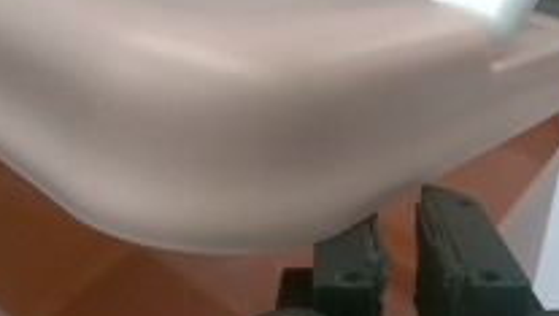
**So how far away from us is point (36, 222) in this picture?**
Point (36, 222) sits about 0.295 meters away.

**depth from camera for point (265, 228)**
About 0.080 meters.

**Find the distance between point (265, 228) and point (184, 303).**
roughly 0.240 meters

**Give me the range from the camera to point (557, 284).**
It's 0.270 meters away.

